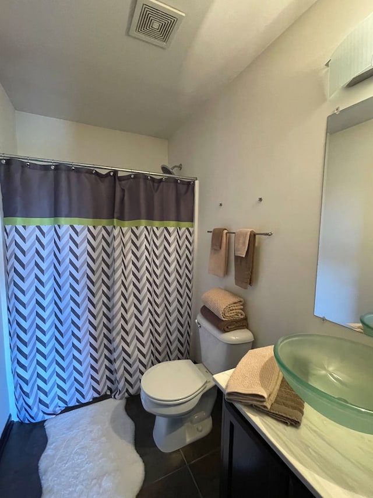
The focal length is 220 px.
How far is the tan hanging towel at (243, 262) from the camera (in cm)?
137.3
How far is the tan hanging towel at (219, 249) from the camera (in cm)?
162.6
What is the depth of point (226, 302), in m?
1.440
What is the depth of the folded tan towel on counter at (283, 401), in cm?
72.6
